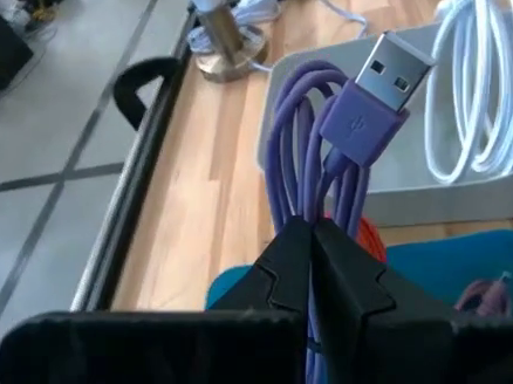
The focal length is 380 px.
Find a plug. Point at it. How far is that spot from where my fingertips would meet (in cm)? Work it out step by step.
Where the fingertips would meet: at (312, 243), depth ≈ 11.0 cm
Plug: at (366, 116), depth ≈ 9.7 cm
Forward = object depth − fingertip depth = 9.7 − 11.0 = -1.3 cm
Right of the fingertips ≈ 1.3 cm
Down from the fingertips ≈ -3.4 cm
Distance = √(forward² + right² + down²) = √((-1.3)² + 1.3² + (-3.4)²) = 3.9 cm
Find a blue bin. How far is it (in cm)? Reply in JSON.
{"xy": [444, 262], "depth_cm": 21.3}
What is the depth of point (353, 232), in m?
0.109
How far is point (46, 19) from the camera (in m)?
3.603
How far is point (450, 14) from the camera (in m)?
0.251
